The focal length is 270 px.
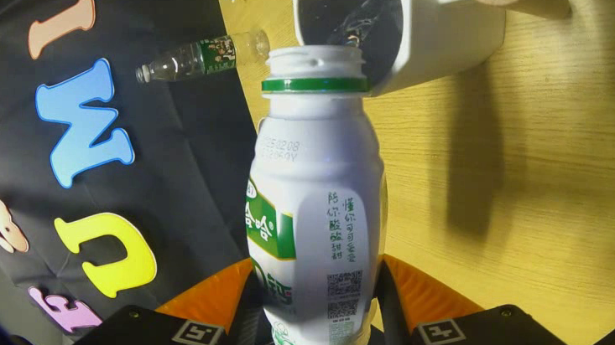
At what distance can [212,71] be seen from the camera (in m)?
0.378

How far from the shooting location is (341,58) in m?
0.081

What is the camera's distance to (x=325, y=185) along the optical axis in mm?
85

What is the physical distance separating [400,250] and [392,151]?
0.499 ft

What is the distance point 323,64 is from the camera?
8.0cm

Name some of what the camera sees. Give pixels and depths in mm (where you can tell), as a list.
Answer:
- white plastic bottle [317,192]: 85 mm
- white cup [443,28]: 78 mm
- wooden table [577,175]
- clear plastic bottle [200,59]

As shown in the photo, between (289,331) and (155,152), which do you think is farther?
(155,152)

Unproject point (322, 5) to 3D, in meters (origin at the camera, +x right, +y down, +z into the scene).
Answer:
(0.006, -0.096, 0.114)

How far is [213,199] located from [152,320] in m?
0.681

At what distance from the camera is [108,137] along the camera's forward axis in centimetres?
60.9

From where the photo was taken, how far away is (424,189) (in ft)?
0.787

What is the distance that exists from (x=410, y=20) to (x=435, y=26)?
1.4 centimetres

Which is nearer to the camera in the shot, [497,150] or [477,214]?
[497,150]

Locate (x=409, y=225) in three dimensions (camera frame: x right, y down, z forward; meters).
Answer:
(0.111, 0.069, 0.285)

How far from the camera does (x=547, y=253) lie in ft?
0.438

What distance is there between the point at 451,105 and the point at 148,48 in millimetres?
803

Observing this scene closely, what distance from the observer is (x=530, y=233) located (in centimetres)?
14.5

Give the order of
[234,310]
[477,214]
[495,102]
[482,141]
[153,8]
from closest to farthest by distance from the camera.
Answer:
[234,310] → [495,102] → [482,141] → [477,214] → [153,8]
